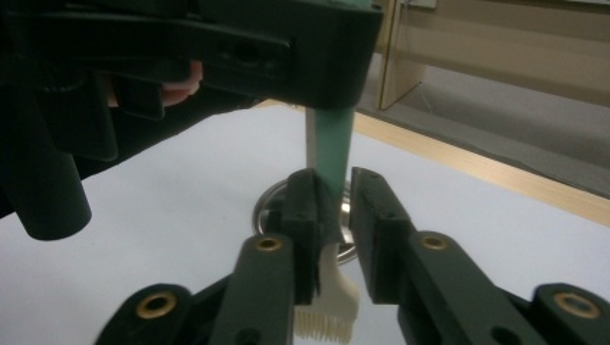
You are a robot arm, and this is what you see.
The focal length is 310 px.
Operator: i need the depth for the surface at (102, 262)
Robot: 32.2 cm
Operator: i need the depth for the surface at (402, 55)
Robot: 179.8 cm
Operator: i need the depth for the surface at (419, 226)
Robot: 36.6 cm
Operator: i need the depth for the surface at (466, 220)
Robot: 37.3 cm
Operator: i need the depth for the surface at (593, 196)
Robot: 43.5 cm
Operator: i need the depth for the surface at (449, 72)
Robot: 243.9 cm
